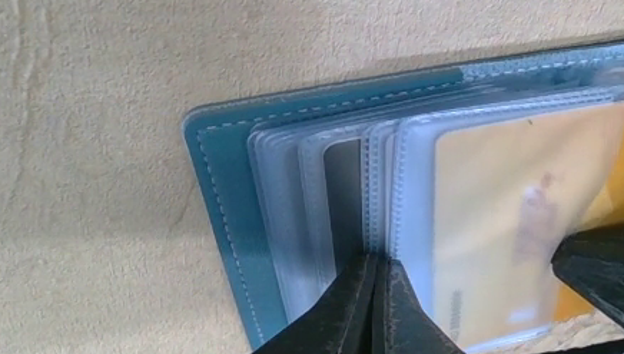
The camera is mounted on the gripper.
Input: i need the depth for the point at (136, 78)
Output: 0.119 meters.
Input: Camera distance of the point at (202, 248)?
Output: 0.153 meters.
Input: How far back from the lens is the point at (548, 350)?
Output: 0.226 meters.
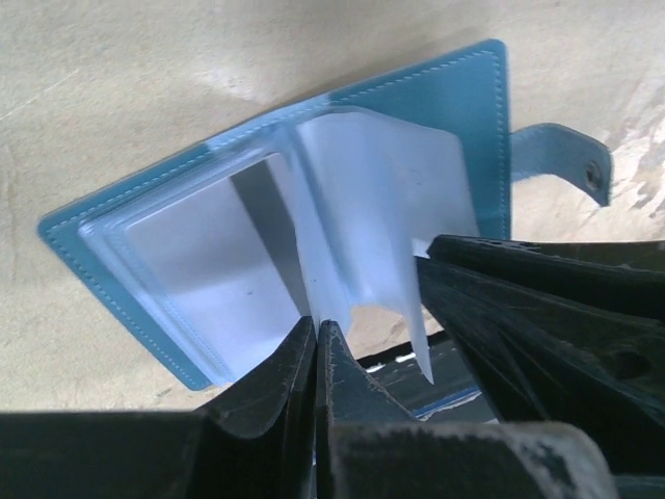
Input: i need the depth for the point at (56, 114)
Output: 0.124 meters.
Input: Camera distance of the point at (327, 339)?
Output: 0.118 meters.
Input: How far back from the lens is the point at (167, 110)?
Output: 0.135 meters.
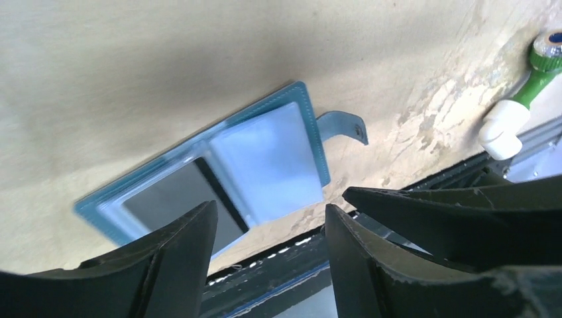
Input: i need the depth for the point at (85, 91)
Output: 0.136 meters.
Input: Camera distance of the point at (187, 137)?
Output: 0.176 meters.
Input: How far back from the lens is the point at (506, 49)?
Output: 0.307 meters.
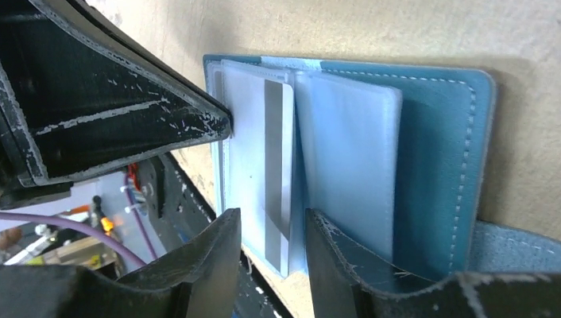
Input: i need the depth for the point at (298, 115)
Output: 0.129 meters.
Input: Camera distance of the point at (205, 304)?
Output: 0.069 meters.
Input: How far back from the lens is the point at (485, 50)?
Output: 0.083 meters.
